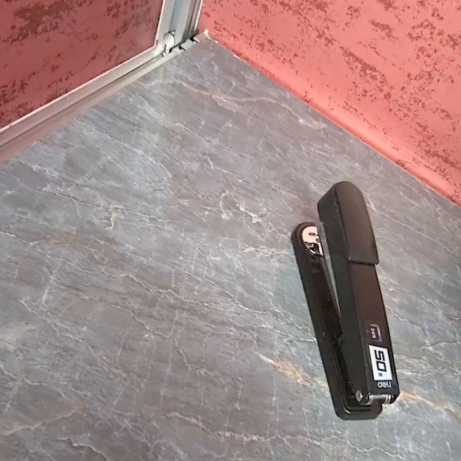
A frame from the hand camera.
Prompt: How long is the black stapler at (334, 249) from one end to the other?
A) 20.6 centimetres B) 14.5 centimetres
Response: B

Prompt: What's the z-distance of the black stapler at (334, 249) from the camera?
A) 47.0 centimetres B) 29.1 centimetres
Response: B

